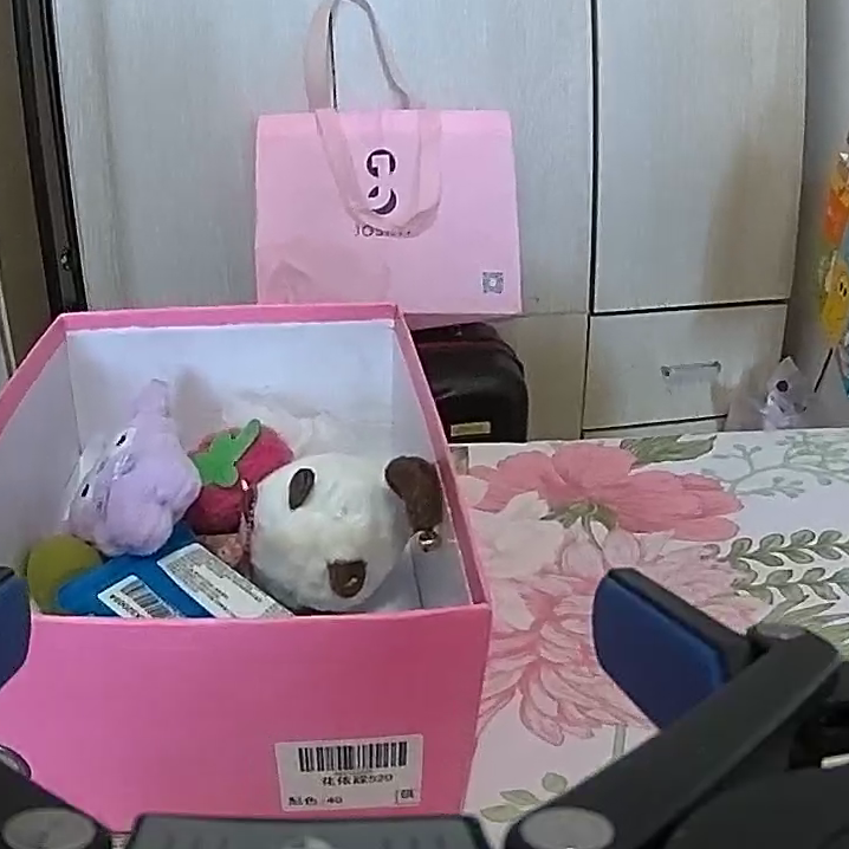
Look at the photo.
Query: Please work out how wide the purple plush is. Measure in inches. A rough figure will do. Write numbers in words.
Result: three inches
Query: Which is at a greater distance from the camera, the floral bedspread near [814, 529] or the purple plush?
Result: the floral bedspread
